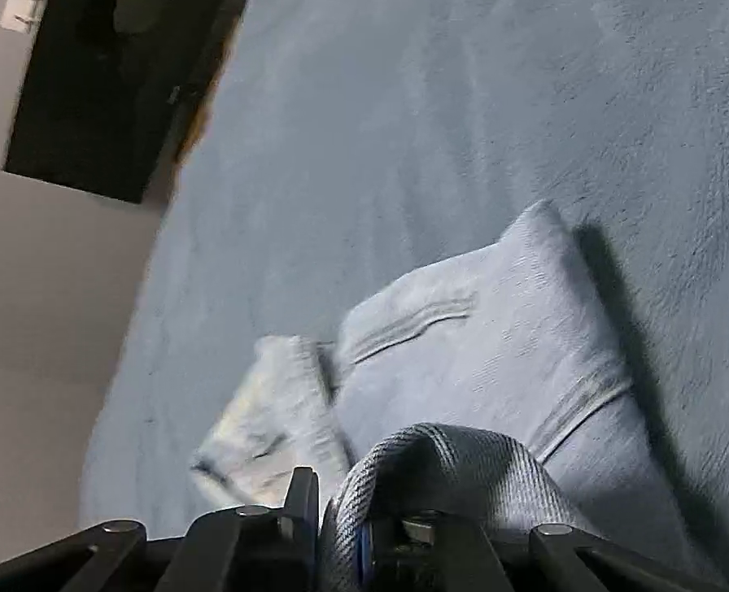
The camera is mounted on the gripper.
1. Let me know the depth of the point at [652, 495]. Roughly is fine.
Close to 175 millimetres.
2. The point at [351, 424]: more than 100 millimetres from the lens or not? (yes/no)
yes
3. How far is the point at [351, 424] to the point at [652, 495]? Roughly is fine.
180 millimetres
